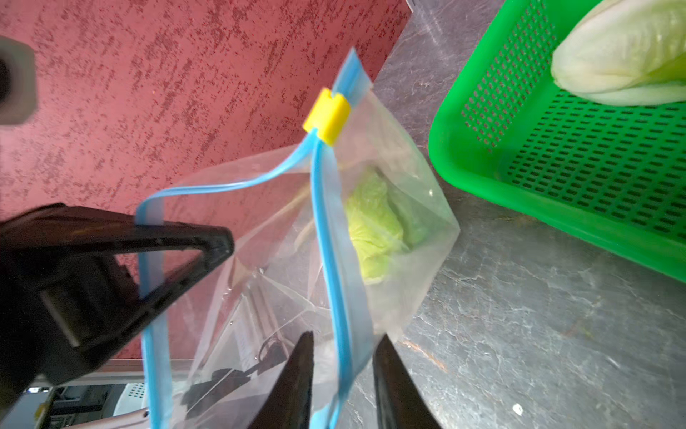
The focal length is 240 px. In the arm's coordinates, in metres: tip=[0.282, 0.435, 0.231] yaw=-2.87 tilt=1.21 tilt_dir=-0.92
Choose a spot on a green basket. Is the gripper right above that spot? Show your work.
Green basket: at (582, 164)
Going straight down, the gripper lands at: (502, 368)
Offset right in the picture ≈ 0.122 m
Offset up in the picture ≈ 0.152 m
Picture right, in the arm's axes = (cos(yaw), sin(yaw)) = (cos(-2.87), sin(-2.87)) = (-0.963, -0.268)
Picture up, in the arm's axes = (-sin(yaw), cos(yaw)) = (0.268, -0.963)
Move = offset right · picture right + offset up · picture up = 0.122 · (-0.963, -0.268) + 0.152 · (0.268, -0.963) = (-0.077, -0.179) m
Target = tip + move = (0.282, 0.435) + (-0.077, -0.179) = (0.205, 0.256) m
Distance to move = √((-0.077)² + (-0.179)²) = 0.195 m
Lined up (within 0.02 m)? 0.195 ≥ 0.02, so no
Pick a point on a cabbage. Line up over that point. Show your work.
Cabbage: at (620, 57)
Going straight down, the gripper lands at: (502, 368)
Offset right in the picture ≈ 0.164 m
Offset up in the picture ≈ 0.187 m
Picture right, in the arm's axes = (cos(yaw), sin(yaw)) = (cos(-2.87), sin(-2.87)) = (-0.963, -0.268)
Picture up, in the arm's axes = (-sin(yaw), cos(yaw)) = (0.268, -0.963)
Move = offset right · picture right + offset up · picture up = 0.164 · (-0.963, -0.268) + 0.187 · (0.268, -0.963) = (-0.108, -0.224) m
Target = tip + move = (0.282, 0.435) + (-0.108, -0.224) = (0.174, 0.211) m
Distance to move = √((-0.108)² + (-0.224)²) = 0.249 m
Lined up before moving (within 0.02 m)? 0.249 ≥ 0.02, so no
